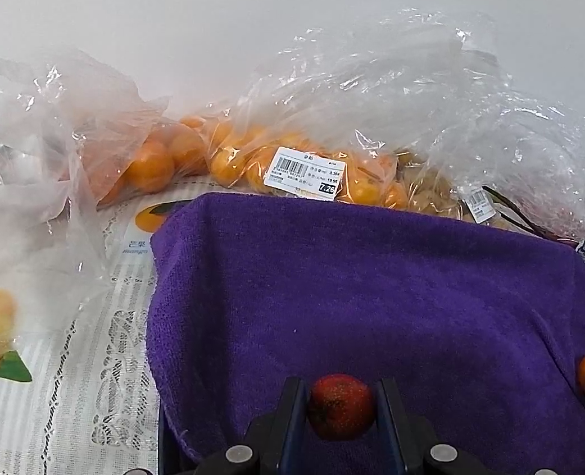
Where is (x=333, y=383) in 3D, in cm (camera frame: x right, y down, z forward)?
(1.3, 4.9, 10.7)

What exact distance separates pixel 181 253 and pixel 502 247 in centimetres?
23.0

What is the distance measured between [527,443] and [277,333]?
149 millimetres

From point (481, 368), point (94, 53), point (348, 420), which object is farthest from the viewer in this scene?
point (94, 53)

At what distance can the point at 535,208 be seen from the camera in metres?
0.301

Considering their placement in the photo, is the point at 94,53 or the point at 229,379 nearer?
the point at 229,379

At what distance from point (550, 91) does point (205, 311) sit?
0.475m

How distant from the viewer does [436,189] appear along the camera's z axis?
284mm

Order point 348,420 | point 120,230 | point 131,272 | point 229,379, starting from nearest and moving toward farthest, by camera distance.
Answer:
1. point 348,420
2. point 229,379
3. point 131,272
4. point 120,230

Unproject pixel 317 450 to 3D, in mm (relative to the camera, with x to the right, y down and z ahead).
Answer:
(8, 85, 120)

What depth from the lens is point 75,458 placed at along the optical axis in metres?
0.102

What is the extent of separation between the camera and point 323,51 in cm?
29.9

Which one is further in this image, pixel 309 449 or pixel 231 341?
pixel 231 341

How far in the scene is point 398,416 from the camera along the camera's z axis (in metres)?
0.083

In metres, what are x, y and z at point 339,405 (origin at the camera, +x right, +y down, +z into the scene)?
(0.014, 0.053, 0.100)

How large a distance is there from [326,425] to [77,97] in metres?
0.190

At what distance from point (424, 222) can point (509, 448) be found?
15.5cm

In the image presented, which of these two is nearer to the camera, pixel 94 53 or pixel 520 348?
pixel 520 348

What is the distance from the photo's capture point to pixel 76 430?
0.112m

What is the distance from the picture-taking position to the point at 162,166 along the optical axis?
0.846ft

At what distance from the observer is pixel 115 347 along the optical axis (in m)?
0.150

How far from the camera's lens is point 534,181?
1.090 ft

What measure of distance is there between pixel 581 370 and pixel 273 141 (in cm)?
29.3
